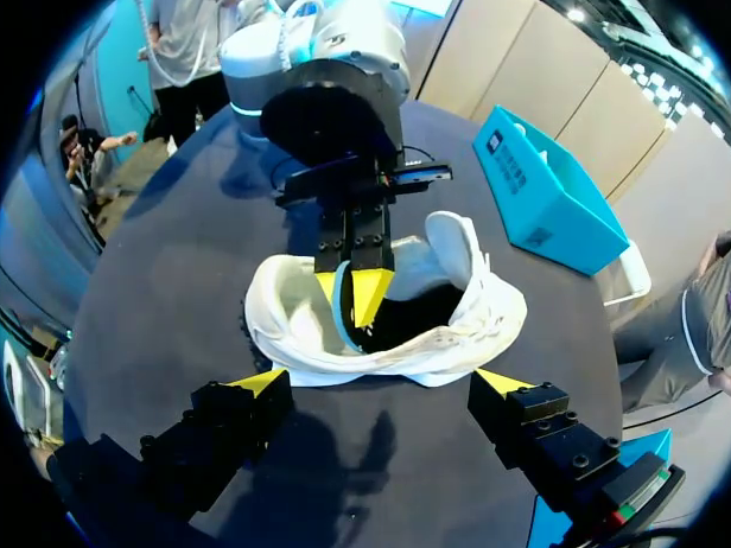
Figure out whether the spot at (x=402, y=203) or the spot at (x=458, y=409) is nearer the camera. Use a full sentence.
Out of the spot at (x=458, y=409) and the spot at (x=402, y=203), closest to the camera is the spot at (x=458, y=409).
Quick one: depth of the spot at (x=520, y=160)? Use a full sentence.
The z-distance from the camera to the spot at (x=520, y=160) is 36.7 cm.
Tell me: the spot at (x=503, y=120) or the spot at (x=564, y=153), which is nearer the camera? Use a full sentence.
Between the spot at (x=503, y=120) and the spot at (x=564, y=153), the one more in the foreground is the spot at (x=503, y=120).
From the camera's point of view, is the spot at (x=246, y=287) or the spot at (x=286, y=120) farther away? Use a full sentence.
Of the pair the spot at (x=286, y=120) and the spot at (x=246, y=287), the one farther out is the spot at (x=246, y=287).
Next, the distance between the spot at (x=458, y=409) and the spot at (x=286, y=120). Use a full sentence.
Taking depth into account, the spot at (x=458, y=409) and the spot at (x=286, y=120) are 29.1 cm apart.
